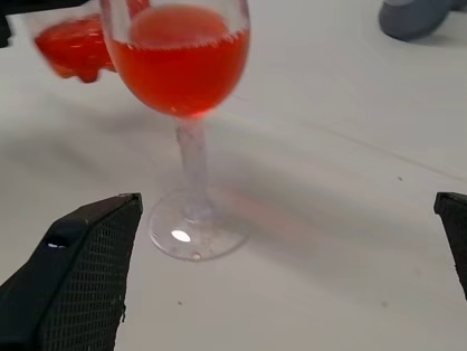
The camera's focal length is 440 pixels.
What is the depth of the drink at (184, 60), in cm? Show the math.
Physical size ≈ 5.2 cm
Edge pixels: (130, 31), (233, 86)
Apparent size = √((233 − 130)² + (86 − 31)²) = 117 px
Depth = focal length × physical size / apparent size = 440 × 5.2 / 117 = 19.6 cm
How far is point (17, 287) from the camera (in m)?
0.06
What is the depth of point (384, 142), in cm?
36.6
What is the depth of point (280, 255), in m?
0.28
